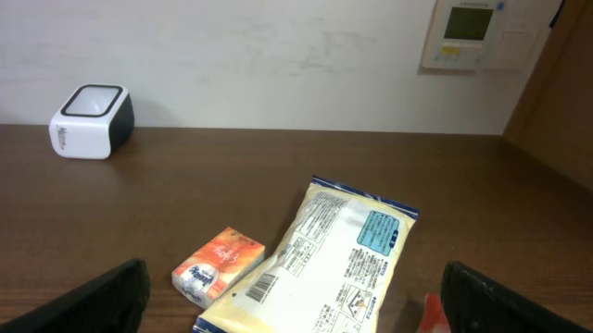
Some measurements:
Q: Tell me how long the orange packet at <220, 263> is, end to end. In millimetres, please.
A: 77 mm
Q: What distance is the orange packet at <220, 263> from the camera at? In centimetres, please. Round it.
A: 28 cm
